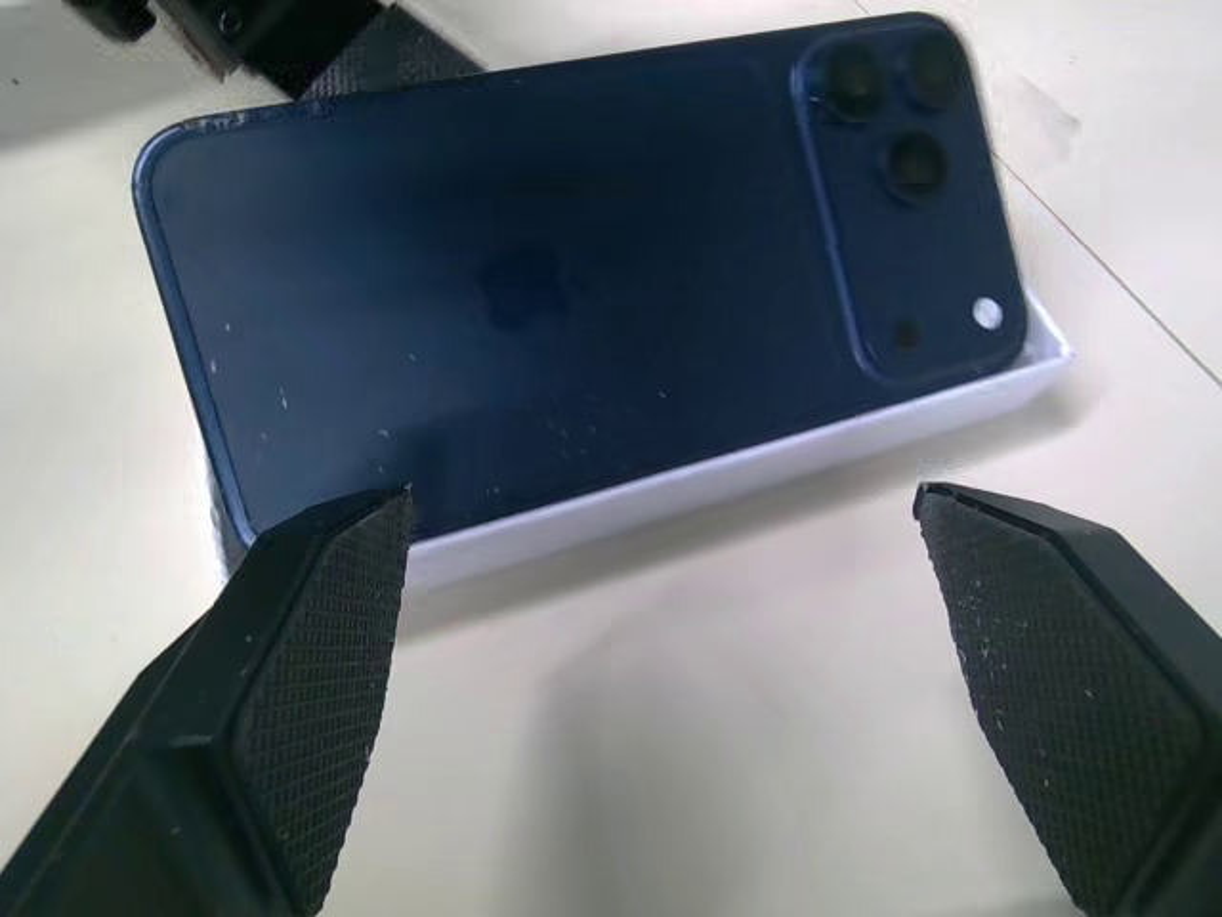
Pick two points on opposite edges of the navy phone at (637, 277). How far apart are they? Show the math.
Actual size ~ 16.2 cm
Endpoints: (178, 349), (1003, 220)
Size in the image = sqrt((1003 - 178)**2 + (349 - 220)**2) = 835 px
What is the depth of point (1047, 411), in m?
0.182
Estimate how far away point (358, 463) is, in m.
0.124
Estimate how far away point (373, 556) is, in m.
0.085
